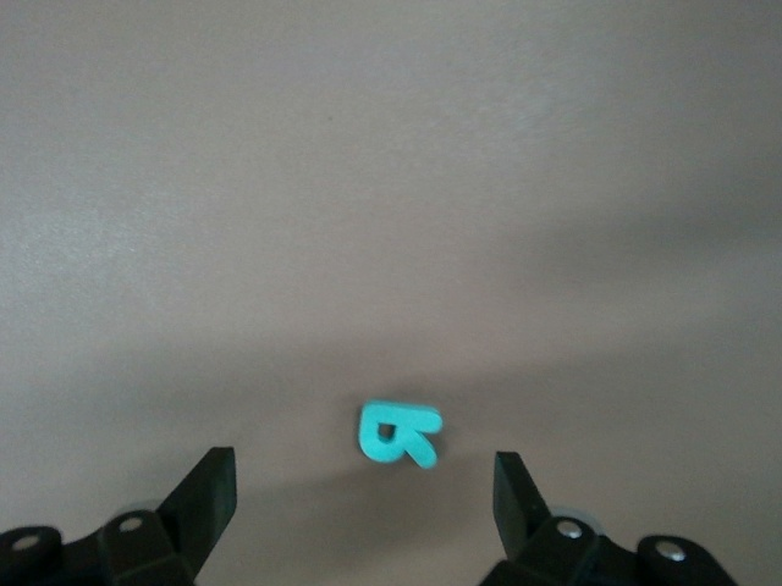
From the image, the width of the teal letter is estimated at 0.03 metres.
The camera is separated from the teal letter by 0.20 metres.
